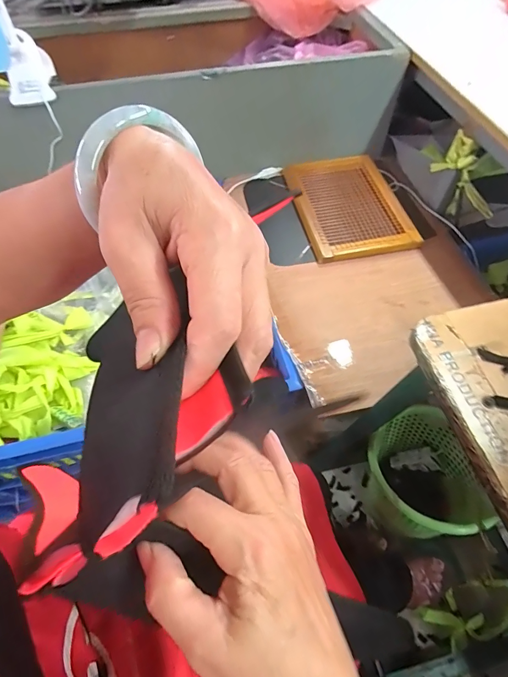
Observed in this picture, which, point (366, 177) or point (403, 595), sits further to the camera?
point (366, 177)

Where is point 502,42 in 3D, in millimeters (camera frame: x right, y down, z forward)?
(751, -896, 1086)

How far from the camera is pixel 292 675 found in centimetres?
15.5

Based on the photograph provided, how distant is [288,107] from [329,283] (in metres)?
0.45

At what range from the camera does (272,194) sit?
2.999 ft

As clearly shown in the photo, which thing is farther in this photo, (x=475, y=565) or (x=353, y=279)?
(x=475, y=565)

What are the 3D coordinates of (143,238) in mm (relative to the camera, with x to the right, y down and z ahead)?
(-45, -41, 147)

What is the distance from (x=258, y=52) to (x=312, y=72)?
0.961 feet

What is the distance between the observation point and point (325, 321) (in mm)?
716

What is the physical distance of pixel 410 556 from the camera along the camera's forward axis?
78.3cm

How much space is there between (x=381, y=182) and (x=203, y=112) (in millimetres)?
458

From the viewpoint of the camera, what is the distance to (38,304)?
0.965ft

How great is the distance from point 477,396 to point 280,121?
797mm

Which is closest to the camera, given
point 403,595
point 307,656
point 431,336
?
point 307,656

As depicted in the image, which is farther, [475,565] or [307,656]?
[475,565]

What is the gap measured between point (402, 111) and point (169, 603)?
5.178 feet

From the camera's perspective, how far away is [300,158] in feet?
3.21

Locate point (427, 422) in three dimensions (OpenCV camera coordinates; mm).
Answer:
(423, 204, 875)

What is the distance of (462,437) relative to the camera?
35.4 centimetres

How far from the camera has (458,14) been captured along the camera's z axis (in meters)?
1.07

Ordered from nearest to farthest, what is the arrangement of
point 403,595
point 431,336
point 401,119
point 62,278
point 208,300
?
point 208,300, point 62,278, point 431,336, point 403,595, point 401,119

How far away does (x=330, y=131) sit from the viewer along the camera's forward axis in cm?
92.0

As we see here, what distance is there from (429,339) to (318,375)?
265mm
